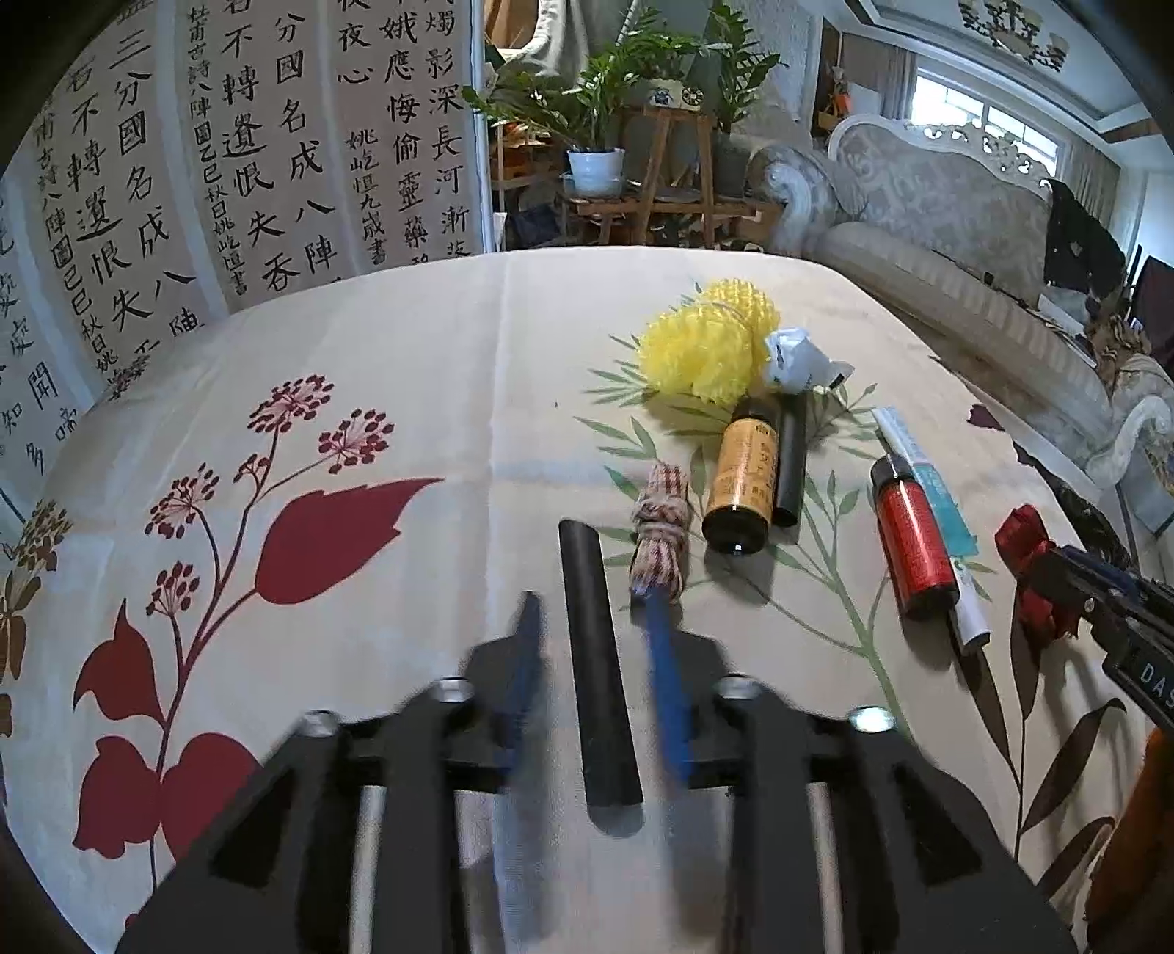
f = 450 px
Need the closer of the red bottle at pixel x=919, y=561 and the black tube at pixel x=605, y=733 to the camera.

The black tube

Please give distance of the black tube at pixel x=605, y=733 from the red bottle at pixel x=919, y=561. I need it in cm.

12.2cm

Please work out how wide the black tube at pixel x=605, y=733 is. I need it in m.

0.013m

